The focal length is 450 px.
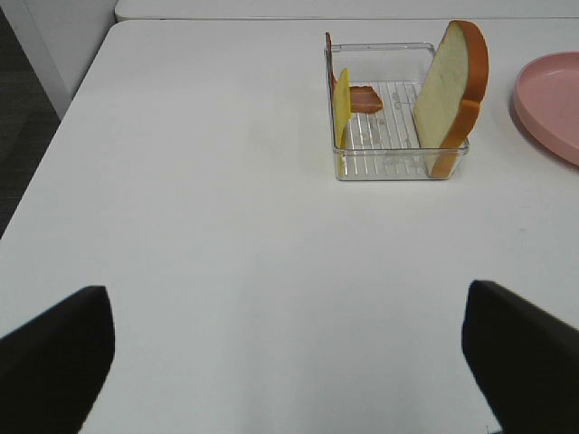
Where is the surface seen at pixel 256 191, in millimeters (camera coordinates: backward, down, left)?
(-468, -6, 33)

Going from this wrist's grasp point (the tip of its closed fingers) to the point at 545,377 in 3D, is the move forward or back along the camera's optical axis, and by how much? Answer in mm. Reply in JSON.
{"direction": "back", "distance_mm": 32}

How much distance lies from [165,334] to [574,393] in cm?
33.3

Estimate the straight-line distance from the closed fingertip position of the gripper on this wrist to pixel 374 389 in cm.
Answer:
25.3

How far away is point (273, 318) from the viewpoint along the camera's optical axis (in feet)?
1.231

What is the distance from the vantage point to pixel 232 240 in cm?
42.7

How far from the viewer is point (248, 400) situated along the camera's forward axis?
1.093 ft

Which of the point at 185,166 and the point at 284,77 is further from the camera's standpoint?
the point at 284,77

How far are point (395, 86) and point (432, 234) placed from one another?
0.770 feet

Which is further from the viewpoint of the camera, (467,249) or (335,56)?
(335,56)

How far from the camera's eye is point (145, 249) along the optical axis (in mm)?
421

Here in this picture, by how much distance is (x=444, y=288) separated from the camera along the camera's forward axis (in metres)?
0.393

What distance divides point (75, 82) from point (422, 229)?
47.9 centimetres

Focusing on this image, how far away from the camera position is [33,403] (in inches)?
3.35

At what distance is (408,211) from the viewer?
449 millimetres

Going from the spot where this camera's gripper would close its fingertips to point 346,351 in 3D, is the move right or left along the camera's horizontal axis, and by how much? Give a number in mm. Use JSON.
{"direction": "right", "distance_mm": 46}

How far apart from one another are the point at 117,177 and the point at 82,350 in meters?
0.405

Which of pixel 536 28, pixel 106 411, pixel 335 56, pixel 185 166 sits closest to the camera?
pixel 106 411

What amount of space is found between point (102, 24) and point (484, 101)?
21.47 inches

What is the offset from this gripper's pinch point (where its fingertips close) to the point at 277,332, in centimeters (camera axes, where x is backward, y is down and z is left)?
(-24.6, 7.9, 0.8)

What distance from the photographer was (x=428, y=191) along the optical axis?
0.465 meters

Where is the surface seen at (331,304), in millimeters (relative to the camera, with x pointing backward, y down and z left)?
(-383, 92, -38)

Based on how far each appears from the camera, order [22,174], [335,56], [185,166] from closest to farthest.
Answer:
[185,166] → [335,56] → [22,174]

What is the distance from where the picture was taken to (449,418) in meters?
0.325

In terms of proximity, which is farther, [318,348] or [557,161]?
[557,161]

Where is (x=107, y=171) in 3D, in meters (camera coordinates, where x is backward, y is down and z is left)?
(-0.487, -0.028, 0.196)

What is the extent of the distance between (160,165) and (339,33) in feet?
1.127
